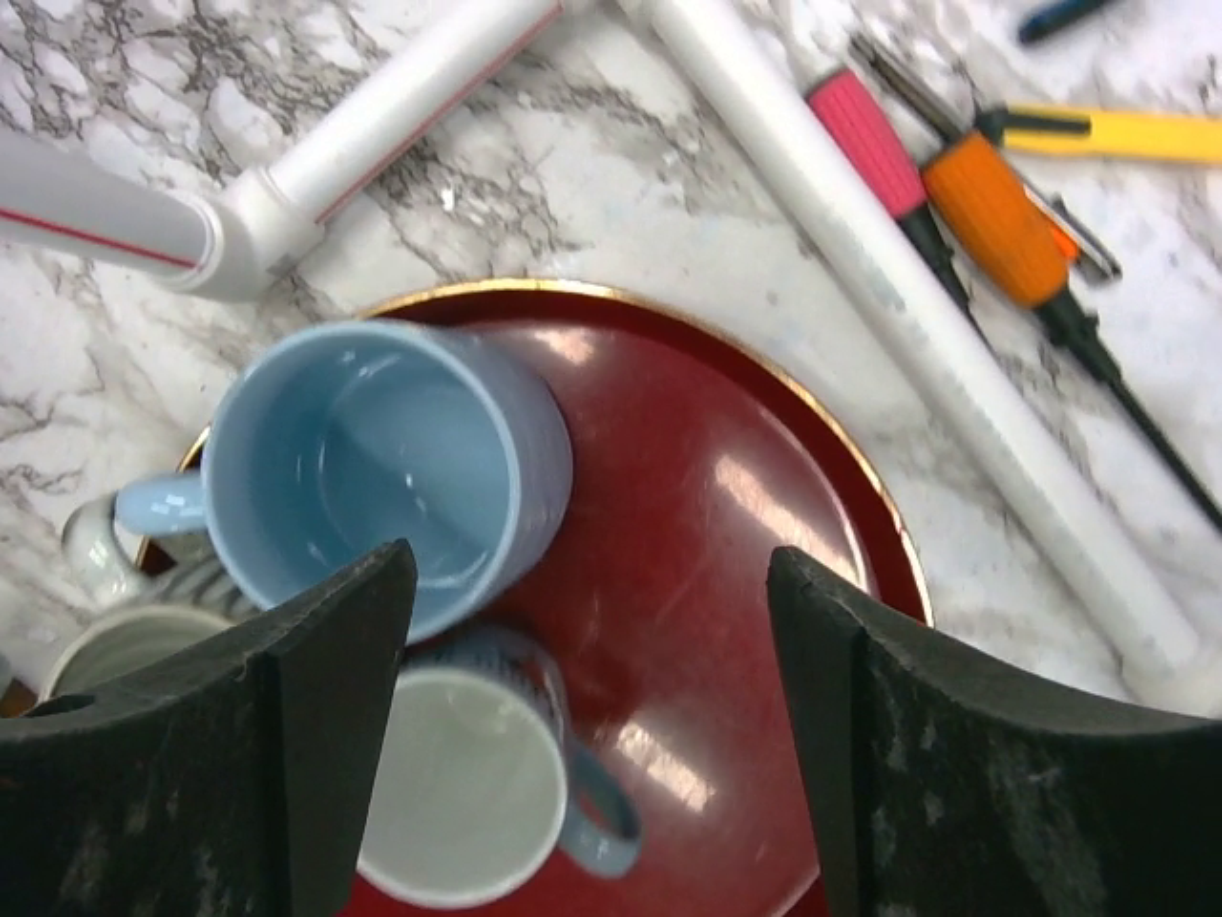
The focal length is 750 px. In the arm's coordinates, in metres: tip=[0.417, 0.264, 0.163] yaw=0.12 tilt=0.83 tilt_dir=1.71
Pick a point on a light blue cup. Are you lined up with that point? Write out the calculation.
Light blue cup: at (367, 434)
Where the gripper would land, going straight down: (612, 500)
Offset right in the image ≈ -0.093 m
Offset up in the image ≈ 0.027 m
Image right, in the arm's axes = (cos(yaw), sin(yaw)) = (cos(0.12), sin(0.12)) = (0.993, 0.120)
Image up, in the arm's axes = (-sin(yaw), cos(yaw)) = (-0.120, 0.993)
Move = offset right × image right + offset up × image up = -0.093 × (0.993, 0.120) + 0.027 × (-0.120, 0.993) = (-0.096, 0.016) m
Target = tip + move = (0.417, 0.264) + (-0.096, 0.016) = (0.321, 0.280) m
Distance to move = √((-0.096)² + 0.016²) = 0.097 m
Lined up (within 0.02 m)? 0.097 ≥ 0.02, so no
